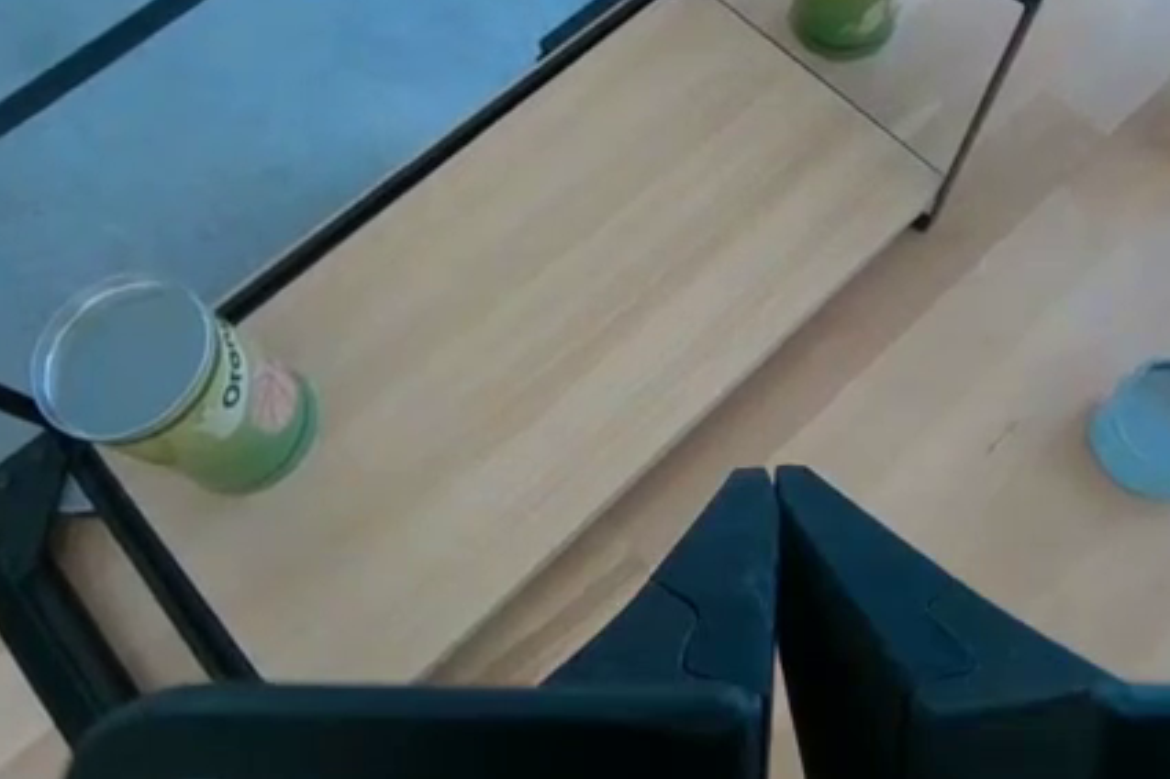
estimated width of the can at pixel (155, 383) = 6.6 cm.
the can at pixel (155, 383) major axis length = 11.6 cm.
